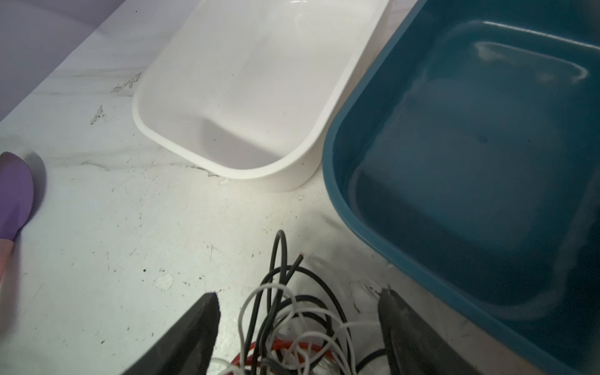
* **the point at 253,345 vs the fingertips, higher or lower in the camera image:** Lower.
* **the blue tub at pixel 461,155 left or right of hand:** Right.
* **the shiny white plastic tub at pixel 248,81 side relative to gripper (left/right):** Left.
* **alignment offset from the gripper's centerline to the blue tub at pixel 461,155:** Right 12.8cm / up 3.2cm.
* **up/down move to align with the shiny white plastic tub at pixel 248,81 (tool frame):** Up 7.5cm.
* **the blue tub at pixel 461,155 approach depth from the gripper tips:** 8.9cm.
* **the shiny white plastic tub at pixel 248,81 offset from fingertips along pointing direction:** 19.6cm.
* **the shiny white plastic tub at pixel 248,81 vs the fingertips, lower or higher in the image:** Higher.
